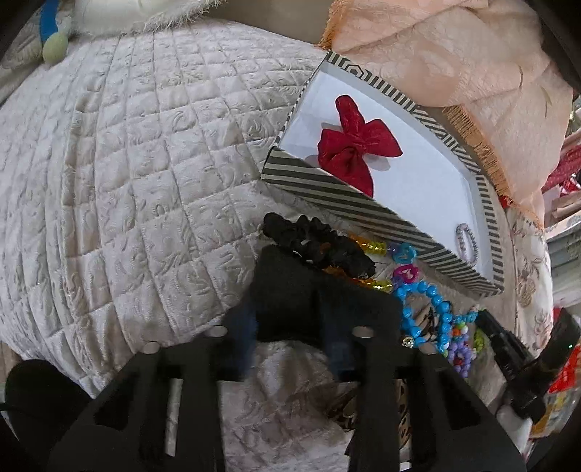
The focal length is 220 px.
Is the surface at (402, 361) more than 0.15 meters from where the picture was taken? no
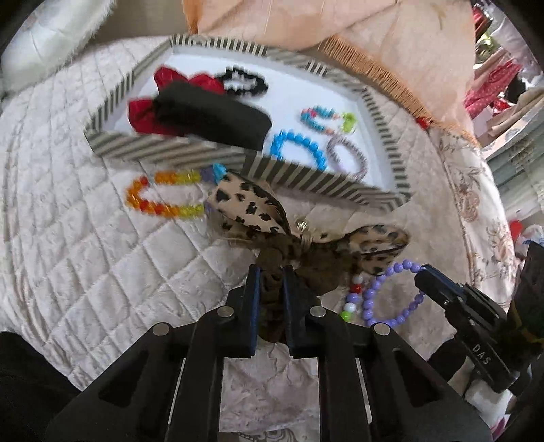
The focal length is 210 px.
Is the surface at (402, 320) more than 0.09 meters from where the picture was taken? yes
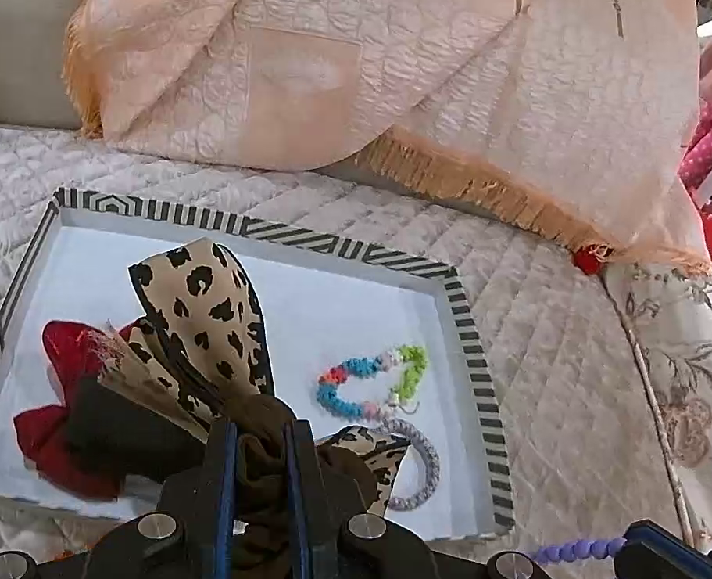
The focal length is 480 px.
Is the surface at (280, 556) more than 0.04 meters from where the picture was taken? yes
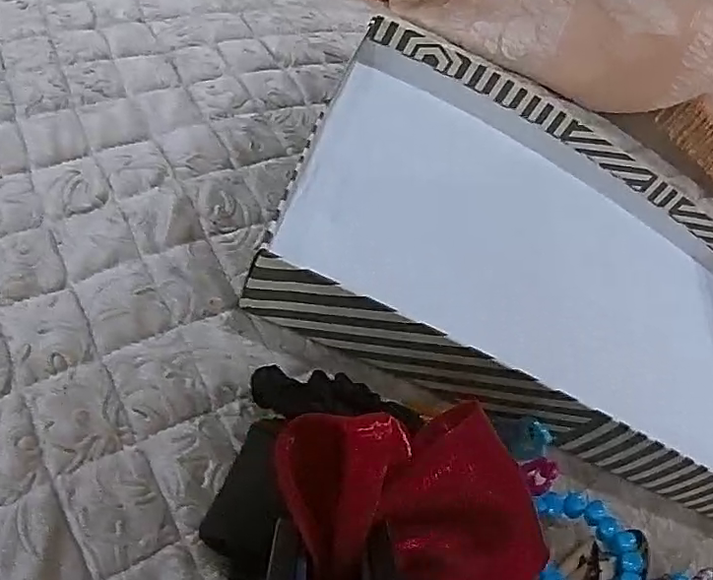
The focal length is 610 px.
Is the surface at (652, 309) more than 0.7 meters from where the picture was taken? no
